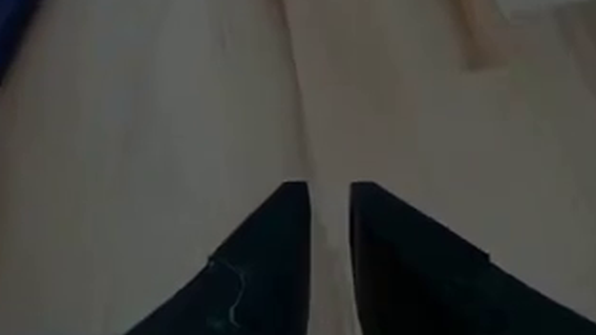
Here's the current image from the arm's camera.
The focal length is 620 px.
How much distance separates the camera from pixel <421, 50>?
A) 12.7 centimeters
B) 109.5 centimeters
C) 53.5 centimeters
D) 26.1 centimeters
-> D
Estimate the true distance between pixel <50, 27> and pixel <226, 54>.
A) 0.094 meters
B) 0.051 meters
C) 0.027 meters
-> A
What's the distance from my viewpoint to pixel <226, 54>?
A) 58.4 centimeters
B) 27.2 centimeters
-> B
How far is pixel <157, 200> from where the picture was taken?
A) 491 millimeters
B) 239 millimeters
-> B
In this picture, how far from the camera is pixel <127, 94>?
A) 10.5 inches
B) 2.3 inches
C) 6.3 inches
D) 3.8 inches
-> A
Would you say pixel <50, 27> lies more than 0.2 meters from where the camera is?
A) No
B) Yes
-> B
